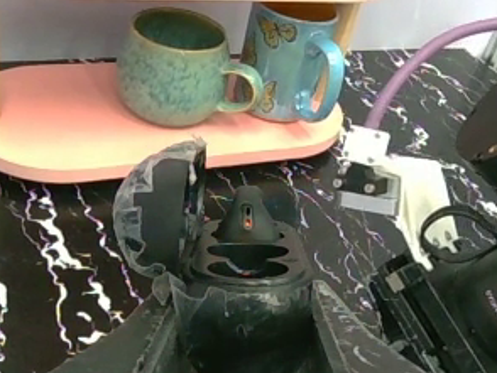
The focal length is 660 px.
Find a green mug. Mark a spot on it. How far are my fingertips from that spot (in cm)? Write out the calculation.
Where the fingertips would meet: pixel (245, 290), depth ≈ 14.9 cm
Green mug: pixel (174, 64), depth ≈ 58.2 cm
Ahead = object depth - fingertip depth = 58.2 - 14.9 = 43.3 cm
Right of the fingertips ≈ -6.8 cm
Down from the fingertips ≈ -14.3 cm
Distance = sqrt(ahead^2 + right^2 + down^2) = sqrt(43.3^2 + (-6.8)^2 + (-14.3)^2) = 46.1 cm
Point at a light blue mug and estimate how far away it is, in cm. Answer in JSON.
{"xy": [291, 48], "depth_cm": 62.5}
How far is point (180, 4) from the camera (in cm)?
73.6
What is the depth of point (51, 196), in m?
0.57
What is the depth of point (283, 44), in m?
0.63
